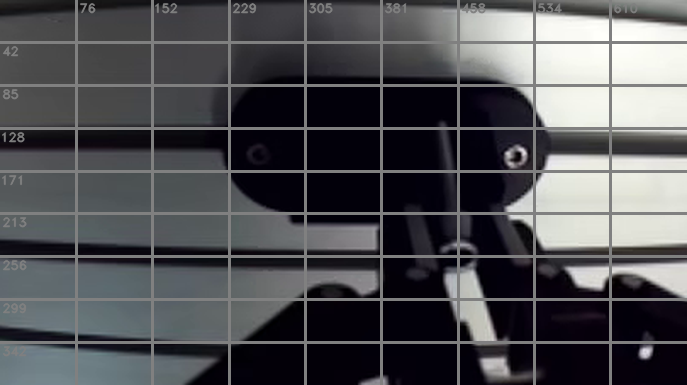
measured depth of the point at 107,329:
26.0 centimeters
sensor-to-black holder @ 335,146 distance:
20.1 centimeters
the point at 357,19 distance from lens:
19.1 centimeters
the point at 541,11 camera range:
19.1 centimeters
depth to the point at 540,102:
20.6 centimeters
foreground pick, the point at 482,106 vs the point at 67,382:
the point at 482,106
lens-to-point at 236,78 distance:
20.1 centimeters
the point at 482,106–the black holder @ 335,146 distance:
4.7 centimeters
